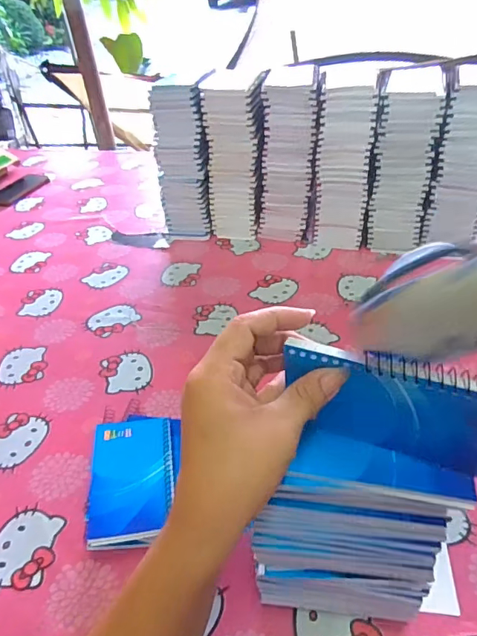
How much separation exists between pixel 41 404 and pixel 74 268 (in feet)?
1.135

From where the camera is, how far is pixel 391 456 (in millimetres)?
298

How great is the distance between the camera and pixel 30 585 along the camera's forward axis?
45.3 centimetres

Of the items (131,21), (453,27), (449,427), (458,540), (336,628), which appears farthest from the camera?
(131,21)

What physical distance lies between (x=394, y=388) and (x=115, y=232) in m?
0.863

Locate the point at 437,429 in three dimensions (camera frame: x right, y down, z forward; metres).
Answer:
(0.116, 0.065, 0.271)

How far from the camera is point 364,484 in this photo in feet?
0.955

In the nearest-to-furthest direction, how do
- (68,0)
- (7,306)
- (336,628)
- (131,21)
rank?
(336,628), (7,306), (68,0), (131,21)

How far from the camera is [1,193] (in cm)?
122.1

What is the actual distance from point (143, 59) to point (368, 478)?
238.7cm

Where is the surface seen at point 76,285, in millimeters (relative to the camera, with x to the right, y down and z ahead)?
(-301, -60, 861)

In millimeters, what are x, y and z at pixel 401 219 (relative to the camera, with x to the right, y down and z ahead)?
(294, -178, 838)

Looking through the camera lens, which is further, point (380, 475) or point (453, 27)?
point (453, 27)

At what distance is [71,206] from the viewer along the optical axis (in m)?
1.129

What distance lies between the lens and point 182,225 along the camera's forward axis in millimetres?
957

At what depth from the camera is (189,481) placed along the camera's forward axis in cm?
23.4

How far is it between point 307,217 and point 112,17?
213.7 centimetres

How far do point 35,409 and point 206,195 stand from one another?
1.676 ft

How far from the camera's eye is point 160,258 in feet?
2.975

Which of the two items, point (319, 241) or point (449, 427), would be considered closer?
point (449, 427)

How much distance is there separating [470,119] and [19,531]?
0.830 metres

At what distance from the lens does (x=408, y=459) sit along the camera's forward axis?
0.294 m

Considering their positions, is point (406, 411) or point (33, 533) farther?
point (33, 533)
